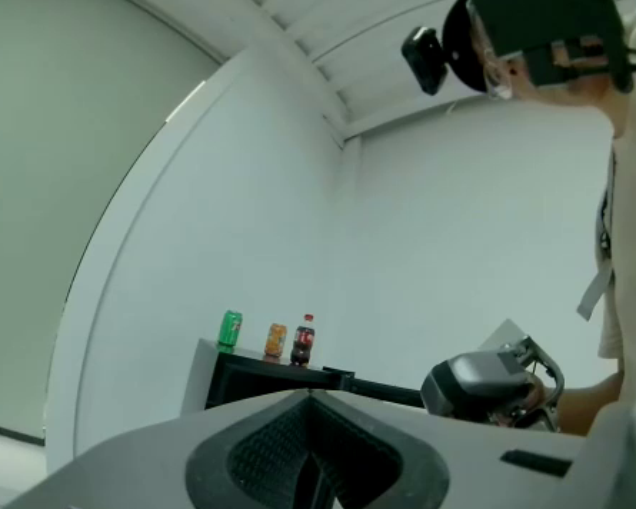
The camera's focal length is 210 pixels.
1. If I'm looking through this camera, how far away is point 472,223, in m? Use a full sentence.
The camera is separated from point 472,223 by 0.987 m.
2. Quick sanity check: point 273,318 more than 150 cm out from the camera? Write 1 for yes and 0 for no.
0
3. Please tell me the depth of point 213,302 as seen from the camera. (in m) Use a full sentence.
Seen from the camera, point 213,302 lies at a depth of 0.757 m.
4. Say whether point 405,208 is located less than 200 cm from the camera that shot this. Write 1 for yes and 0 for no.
1
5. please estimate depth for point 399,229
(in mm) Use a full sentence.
From where the picture was taken, point 399,229 is about 1194 mm away.
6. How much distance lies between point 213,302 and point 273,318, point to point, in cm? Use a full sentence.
The Euclidean distance from point 213,302 to point 273,318 measures 31.3 cm.
